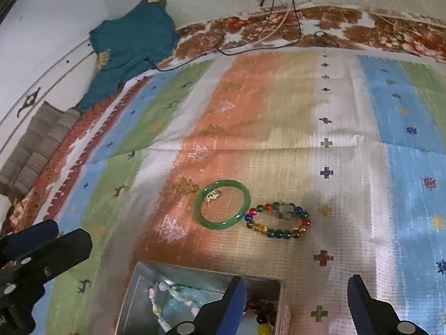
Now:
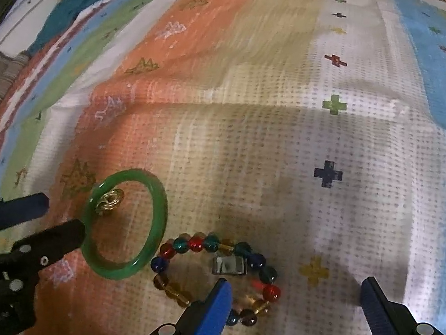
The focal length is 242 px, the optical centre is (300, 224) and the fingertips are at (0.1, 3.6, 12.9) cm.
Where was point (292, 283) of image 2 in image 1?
[315, 217]
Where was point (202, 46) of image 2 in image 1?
[248, 117]
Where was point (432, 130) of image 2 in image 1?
[376, 145]
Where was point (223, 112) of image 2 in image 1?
[272, 152]
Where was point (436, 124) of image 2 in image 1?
[379, 141]
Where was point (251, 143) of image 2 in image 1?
[289, 164]
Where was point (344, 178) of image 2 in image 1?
[334, 173]
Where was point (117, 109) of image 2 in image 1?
[205, 152]
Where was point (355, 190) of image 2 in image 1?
[340, 177]
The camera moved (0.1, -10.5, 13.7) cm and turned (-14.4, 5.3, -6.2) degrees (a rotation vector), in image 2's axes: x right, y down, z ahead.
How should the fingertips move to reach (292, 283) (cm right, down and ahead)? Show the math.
Match in image 1: (315, 217)
Lens distortion: small
Without the rotation = (315, 217) rotated by (14.4, -5.3, 6.2) degrees = (297, 155)
Parallax in y = 155 - 283 = -128 px
Pixels from centre = 155 - 224 = -69 px
Depth = (focal length × move down - pixels from centre × move ahead) / parallax = (242 × (-10.5) - (-69) × 13.7) / (-128) = (-2541 - (-945.3)) / (-128) = -1595.7 / (-128) = 12.5 cm
Right of the camera = (x - centre x) × depth / focal length = (292 - 300) × 12.5 / 242 = -0.4 cm
Down from the camera = (y - centre y) × depth / focal length = (283 - 224) × 12.5 / 242 = 3.0 cm
Offset = (right, down, depth) - fingertips = (-0.4, 3.0, 12.5) - (0.1, 3.6, 12.9) = (-0.5, -0.6, -0.4) cm
Is that point where the fingertips would close? yes
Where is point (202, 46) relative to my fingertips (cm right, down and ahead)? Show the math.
Match in image 1: (248, 117)
Lens distortion: too large to triangulate
Depth by eye ≈ 16.7 cm
Right of the camera ≈ -9.2 cm
Down from the camera ≈ -16.6 cm
Offset = (right, down, depth) - fingertips = (-9.2, -16.6, 16.7) - (0.1, 3.6, 12.9) = (-9.3, -20.2, 3.8) cm
Is that point where the fingertips would close? no
